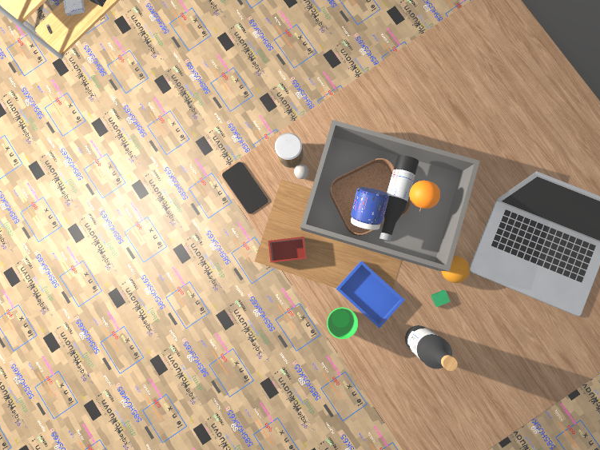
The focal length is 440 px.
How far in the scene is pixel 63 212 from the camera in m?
2.264

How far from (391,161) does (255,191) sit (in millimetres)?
404

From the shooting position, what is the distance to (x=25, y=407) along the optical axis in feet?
7.193

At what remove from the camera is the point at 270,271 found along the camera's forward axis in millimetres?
2197

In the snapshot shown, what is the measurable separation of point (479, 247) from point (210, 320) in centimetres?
139.4

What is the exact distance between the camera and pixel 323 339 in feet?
7.087

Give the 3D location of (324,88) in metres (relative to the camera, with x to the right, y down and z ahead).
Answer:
(0.126, -0.694, 2.260)

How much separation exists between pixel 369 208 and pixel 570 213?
530 millimetres

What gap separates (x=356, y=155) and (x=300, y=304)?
107.4 centimetres

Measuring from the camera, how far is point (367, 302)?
4.134 feet

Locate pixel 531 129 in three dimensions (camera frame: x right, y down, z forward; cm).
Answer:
(66.8, -27.4, 128.5)

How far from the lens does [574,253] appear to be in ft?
4.067

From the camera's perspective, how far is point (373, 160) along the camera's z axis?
4.080 feet

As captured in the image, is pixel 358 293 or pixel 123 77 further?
pixel 123 77

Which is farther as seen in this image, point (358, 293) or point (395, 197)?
point (358, 293)

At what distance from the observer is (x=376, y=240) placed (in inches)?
50.12
